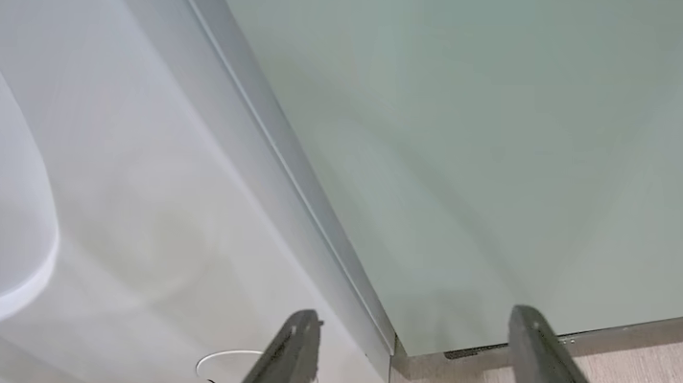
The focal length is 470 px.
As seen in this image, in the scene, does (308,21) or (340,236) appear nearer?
(308,21)

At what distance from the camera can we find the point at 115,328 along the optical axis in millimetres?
390

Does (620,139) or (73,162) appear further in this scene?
(73,162)

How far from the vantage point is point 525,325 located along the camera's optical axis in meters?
0.088

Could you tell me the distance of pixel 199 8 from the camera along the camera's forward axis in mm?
228

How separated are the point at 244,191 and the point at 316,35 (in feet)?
0.325

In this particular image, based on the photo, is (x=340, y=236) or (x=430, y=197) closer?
(x=430, y=197)

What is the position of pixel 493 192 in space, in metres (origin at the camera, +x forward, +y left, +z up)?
(0.263, -0.087, -0.001)

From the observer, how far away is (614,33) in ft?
0.647

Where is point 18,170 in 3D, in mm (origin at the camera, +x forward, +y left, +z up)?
(298, 187, 11)

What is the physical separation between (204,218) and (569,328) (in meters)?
0.287

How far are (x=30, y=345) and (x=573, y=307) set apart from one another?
45.3 centimetres

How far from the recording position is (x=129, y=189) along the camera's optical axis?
0.915 feet

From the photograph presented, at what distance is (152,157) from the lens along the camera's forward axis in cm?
26.1

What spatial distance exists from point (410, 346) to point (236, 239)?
179 mm

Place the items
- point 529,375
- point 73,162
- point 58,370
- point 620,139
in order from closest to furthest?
1. point 529,375
2. point 620,139
3. point 73,162
4. point 58,370

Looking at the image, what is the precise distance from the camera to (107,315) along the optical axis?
1.232ft

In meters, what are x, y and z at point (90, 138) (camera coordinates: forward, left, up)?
(0.255, 0.125, 0.025)

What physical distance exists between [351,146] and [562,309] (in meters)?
0.216

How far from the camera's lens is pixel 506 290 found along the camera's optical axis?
1.058 feet

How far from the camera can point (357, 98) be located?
23.2cm

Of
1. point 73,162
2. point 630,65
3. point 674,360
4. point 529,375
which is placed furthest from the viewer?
point 674,360
